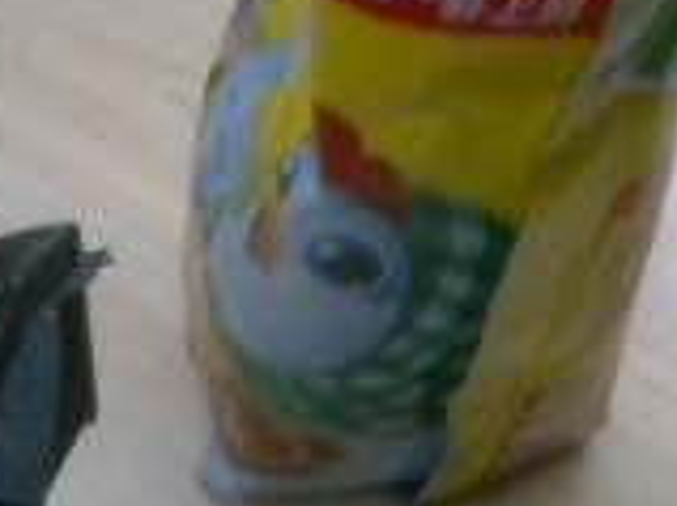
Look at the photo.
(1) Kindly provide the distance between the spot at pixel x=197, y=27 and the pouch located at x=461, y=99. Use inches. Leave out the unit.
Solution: 9.2
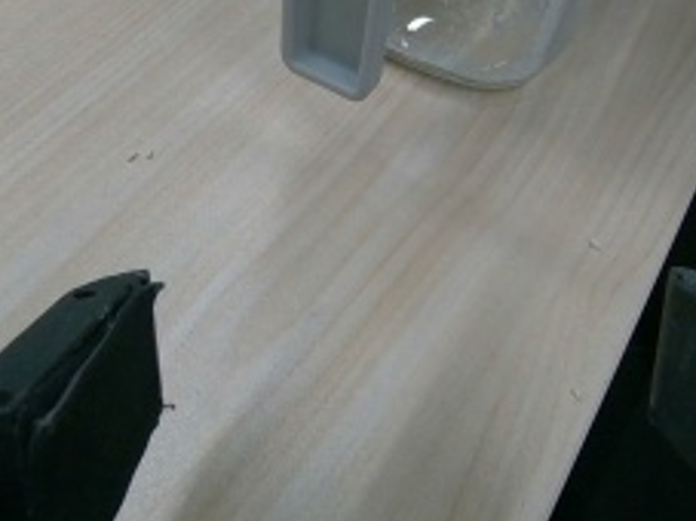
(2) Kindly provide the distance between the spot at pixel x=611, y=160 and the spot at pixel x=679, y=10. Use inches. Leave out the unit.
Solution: 2.8
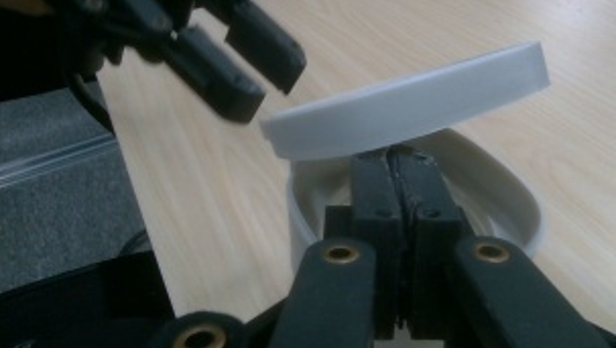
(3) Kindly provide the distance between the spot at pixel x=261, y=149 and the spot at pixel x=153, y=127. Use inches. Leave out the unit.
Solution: 3.5
